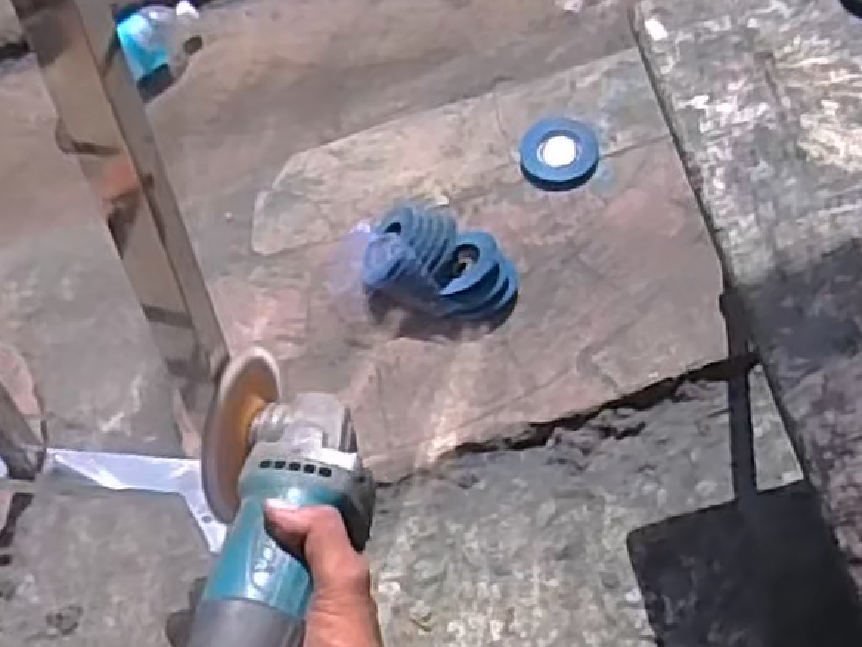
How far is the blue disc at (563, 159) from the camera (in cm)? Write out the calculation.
Opposite edges: (517, 155), (600, 155)
Real size ≈ 10.6 cm
Size in the image = 600 − 517 = 83 px
Focal length ≈ 1050 px
Depth = focal length × real size ÷ size in the image = 1050 × 10.6 ÷ 83 = 134.1 cm
